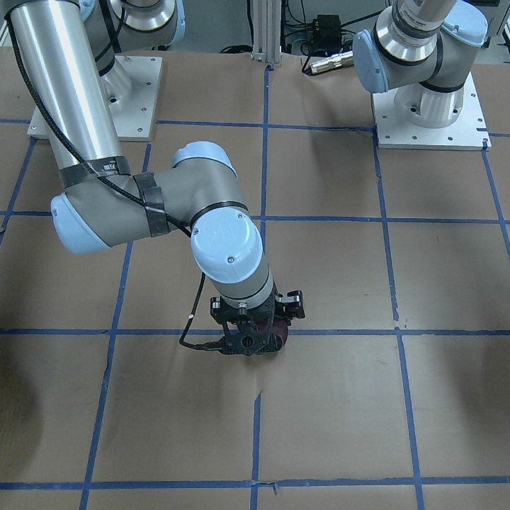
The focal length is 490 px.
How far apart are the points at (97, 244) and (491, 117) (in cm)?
93.5
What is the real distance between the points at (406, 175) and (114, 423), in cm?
72.6
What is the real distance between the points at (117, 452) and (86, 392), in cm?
11.5
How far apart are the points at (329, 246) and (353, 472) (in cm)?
40.2
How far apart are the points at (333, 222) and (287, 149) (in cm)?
20.5
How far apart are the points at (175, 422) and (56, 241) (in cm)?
42.0
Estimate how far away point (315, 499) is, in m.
0.725
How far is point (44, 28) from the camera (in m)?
0.537
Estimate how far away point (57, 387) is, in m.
0.794
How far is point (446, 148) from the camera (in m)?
1.084
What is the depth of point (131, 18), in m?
0.899
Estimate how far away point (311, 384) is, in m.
0.811
